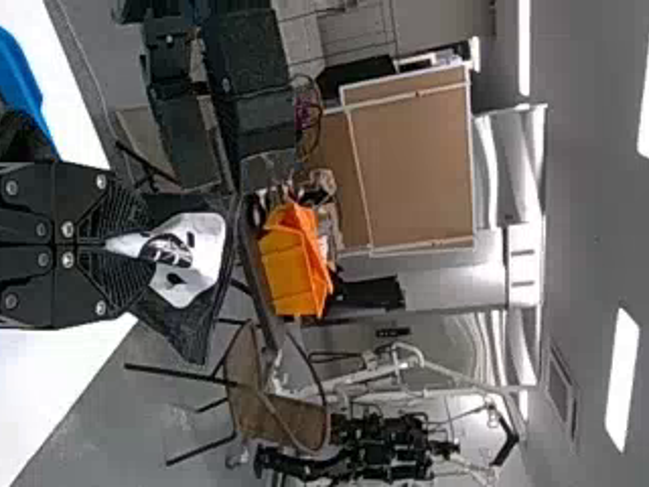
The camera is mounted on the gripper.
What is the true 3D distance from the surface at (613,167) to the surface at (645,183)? 39cm
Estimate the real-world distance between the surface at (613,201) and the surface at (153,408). 345cm
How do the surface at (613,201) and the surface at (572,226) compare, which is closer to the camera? The surface at (613,201)
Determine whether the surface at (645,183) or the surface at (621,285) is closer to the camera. The surface at (645,183)
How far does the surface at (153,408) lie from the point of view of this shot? 200cm
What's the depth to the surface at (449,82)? 335cm
